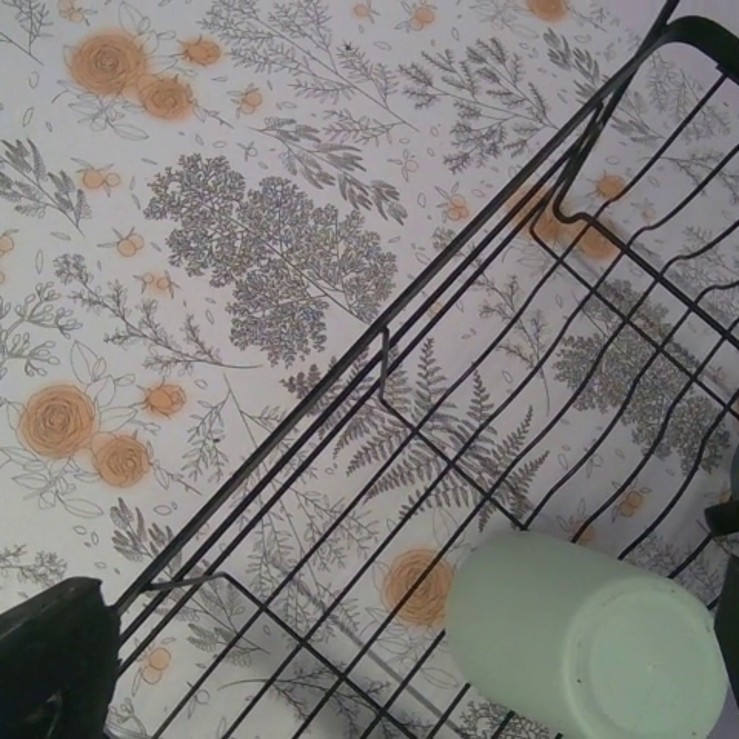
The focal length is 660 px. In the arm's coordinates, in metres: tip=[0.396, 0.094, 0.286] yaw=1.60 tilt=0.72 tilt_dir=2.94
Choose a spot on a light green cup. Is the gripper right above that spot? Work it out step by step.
Light green cup: pixel (581, 638)
Where the gripper would land: (340, 565)
Gap right in the image ≈ 0.073 m
Gap up in the image ≈ -0.021 m
Image right, in the arm's axes = (cos(yaw), sin(yaw)) = (cos(1.60), sin(1.60)) = (-0.029, 1.000)
Image up, in the arm's axes = (-sin(yaw), cos(yaw)) = (-1.000, -0.029)
Move = gap right × image right + gap up × image up = 0.073 × (-0.029, 1.000) + (-0.021) × (-1.000, -0.029) = (0.019, 0.074) m
Goal = tip + move = (0.396, 0.094) + (0.019, 0.074) = (0.415, 0.168) m
Distance to move = √(0.019² + 0.074²) = 0.076 m
Lined up (within 0.02 m)? 0.076 ≥ 0.02, so no
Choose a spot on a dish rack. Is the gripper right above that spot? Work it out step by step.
Dish rack: pixel (639, 288)
Where the gripper would land: (340, 565)
Gap right in the image ≈ 0.184 m
Gap up in the image ≈ 0.167 m
Image right, in the arm's axes = (cos(yaw), sin(yaw)) = (cos(1.60), sin(1.60)) = (-0.029, 1.000)
Image up, in the arm's axes = (-sin(yaw), cos(yaw)) = (-1.000, -0.029)
Move = gap right × image right + gap up × image up = 0.184 × (-0.029, 1.000) + 0.167 × (-1.000, -0.029) = (-0.172, 0.179) m
Goal = tip + move = (0.396, 0.094) + (-0.172, 0.179) = (0.224, 0.273) m
Distance to move = √((-0.172)² + 0.179²) = 0.248 m
Lined up (within 0.02 m)? 0.248 ≥ 0.02, so no
